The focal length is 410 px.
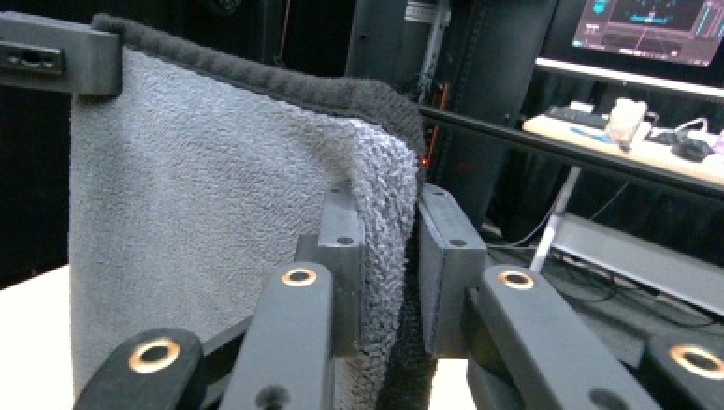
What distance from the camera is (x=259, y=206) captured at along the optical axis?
12.1 cm

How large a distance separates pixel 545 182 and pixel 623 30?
73.7cm

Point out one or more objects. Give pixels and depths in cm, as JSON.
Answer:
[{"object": "towel", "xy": [199, 210], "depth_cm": 13.8}]

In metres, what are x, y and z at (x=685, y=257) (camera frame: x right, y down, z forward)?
(1.066, 0.173, 1.360)

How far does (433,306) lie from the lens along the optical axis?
3.20 inches

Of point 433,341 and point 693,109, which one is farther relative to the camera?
point 693,109

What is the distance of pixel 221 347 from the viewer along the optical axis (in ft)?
0.21

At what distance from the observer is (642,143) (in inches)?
43.76

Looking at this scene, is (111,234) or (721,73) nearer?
(111,234)

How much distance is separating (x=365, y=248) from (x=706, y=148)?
1344mm

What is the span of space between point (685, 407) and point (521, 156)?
2.02m

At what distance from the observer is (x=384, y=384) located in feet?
0.29

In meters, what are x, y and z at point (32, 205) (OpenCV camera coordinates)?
(-0.874, 0.000, 1.048)

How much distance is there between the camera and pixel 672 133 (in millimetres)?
1173

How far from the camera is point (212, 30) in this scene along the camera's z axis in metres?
1.28

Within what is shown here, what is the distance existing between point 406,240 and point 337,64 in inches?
68.69

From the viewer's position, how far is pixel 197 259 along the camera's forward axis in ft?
0.46

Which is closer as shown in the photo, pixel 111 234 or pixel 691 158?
pixel 111 234
